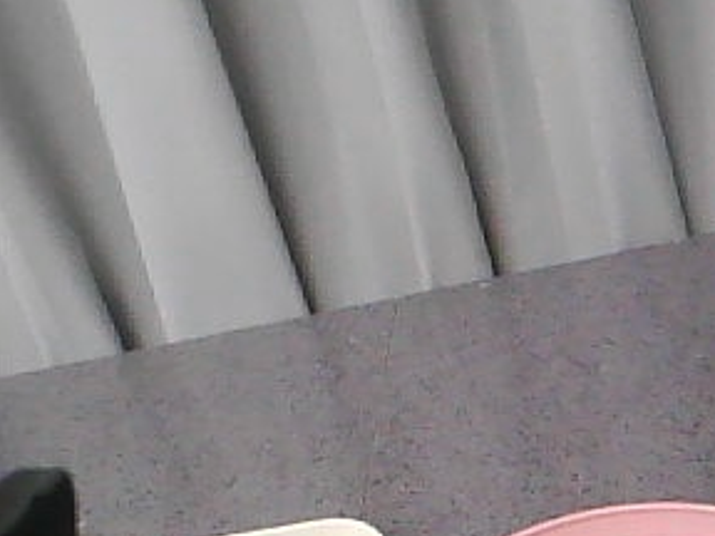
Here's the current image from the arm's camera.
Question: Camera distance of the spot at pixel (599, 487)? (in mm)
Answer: 568 millimeters

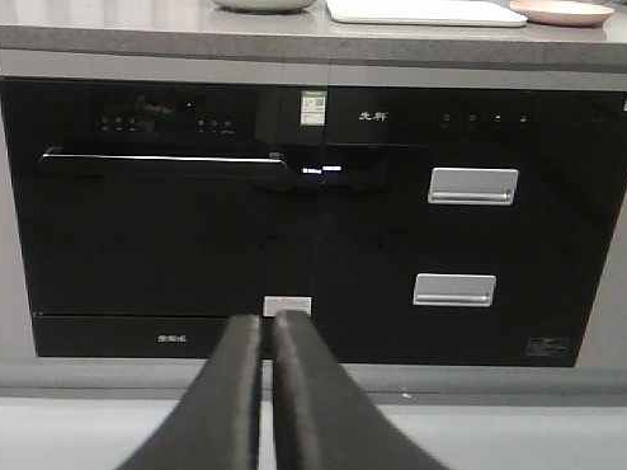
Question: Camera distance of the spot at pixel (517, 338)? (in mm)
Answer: 1429 millimeters

